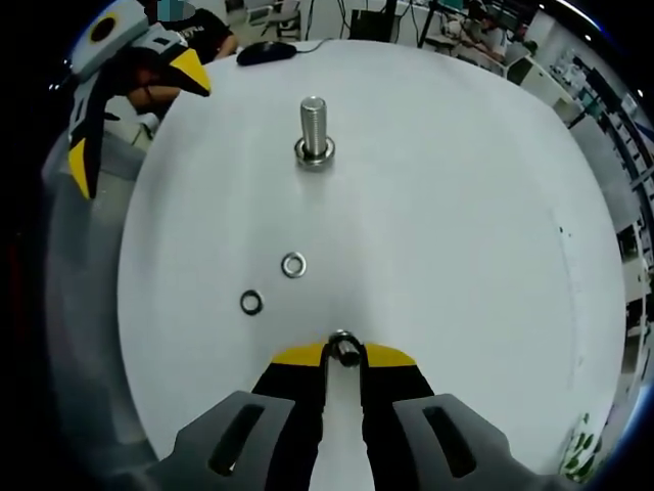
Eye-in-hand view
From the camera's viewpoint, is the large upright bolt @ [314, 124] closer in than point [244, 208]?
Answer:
Yes.
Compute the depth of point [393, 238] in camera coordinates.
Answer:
17 cm.
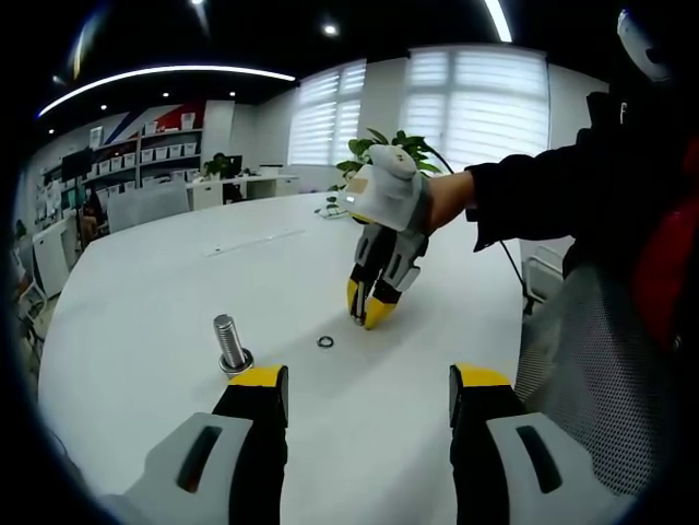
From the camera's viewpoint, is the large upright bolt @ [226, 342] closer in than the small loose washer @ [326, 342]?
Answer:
Yes.
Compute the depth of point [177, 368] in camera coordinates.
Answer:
17 cm.
